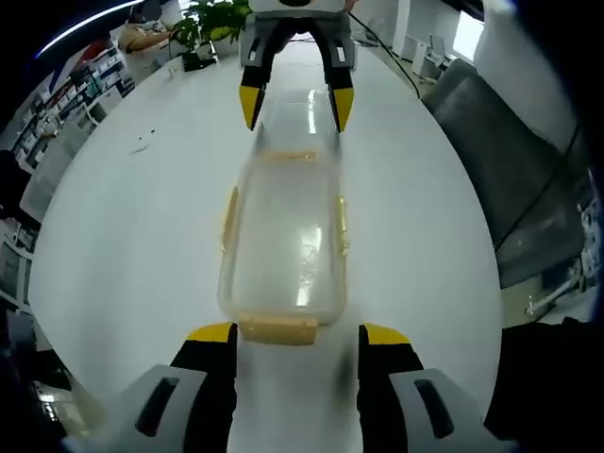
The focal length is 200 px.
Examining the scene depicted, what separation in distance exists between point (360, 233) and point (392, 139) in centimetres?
17.4

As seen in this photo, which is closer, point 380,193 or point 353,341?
point 353,341

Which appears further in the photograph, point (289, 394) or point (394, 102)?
point (394, 102)

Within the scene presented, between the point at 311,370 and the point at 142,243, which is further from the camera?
the point at 142,243

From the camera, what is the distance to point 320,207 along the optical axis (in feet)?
0.668

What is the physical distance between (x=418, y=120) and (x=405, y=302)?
13.00 inches

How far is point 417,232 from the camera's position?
0.190 m

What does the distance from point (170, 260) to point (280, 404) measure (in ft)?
0.596

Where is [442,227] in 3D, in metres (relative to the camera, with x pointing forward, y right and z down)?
(0.192, 0.170, -0.007)

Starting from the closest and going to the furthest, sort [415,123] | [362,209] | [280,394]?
[280,394] < [362,209] < [415,123]

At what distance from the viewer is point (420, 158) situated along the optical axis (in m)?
0.238

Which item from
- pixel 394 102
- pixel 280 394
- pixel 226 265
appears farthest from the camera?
pixel 394 102

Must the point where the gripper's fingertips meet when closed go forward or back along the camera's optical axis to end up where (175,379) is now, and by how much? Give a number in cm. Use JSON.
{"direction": "back", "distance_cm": 8.2}

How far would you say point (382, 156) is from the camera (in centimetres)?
23.6

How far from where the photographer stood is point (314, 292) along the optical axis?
17.0 centimetres

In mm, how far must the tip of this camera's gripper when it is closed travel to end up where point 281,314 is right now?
44

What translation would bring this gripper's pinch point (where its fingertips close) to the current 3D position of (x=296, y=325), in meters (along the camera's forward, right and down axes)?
(0.019, 0.001, 0.020)

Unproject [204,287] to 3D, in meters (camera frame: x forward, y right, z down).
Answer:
(0.172, -0.090, 0.051)

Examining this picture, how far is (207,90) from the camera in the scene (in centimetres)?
35.0

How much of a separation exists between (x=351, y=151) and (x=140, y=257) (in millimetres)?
298

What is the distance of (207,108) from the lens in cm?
30.5

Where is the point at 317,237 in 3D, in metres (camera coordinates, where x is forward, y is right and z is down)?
(0.191, 0.018, 0.003)

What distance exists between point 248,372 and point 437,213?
0.869ft

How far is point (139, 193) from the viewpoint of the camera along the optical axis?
0.224 metres

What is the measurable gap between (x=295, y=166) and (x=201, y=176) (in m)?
0.121

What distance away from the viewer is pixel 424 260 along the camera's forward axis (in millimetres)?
178

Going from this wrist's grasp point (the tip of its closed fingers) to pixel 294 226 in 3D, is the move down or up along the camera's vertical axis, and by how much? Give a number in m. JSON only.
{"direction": "up", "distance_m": 0.058}
